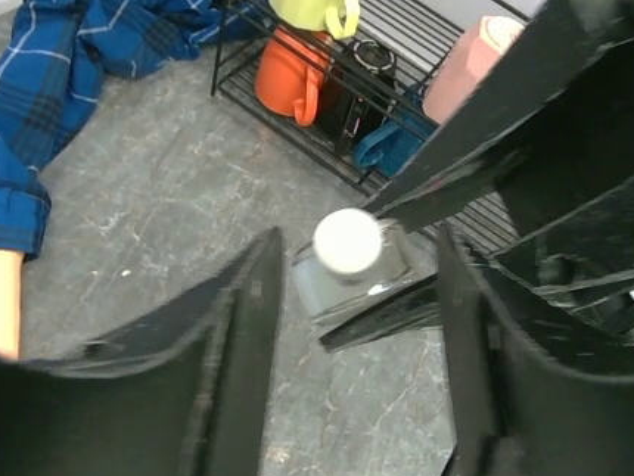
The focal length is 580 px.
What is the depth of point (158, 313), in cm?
9.1
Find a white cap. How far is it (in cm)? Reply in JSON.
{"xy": [347, 239], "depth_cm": 13.3}
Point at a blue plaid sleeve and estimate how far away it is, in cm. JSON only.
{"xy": [133, 9], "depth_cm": 66.6}
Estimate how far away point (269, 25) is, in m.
0.679
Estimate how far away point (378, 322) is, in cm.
17.0
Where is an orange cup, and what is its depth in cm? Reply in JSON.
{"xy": [288, 84], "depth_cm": 66.1}
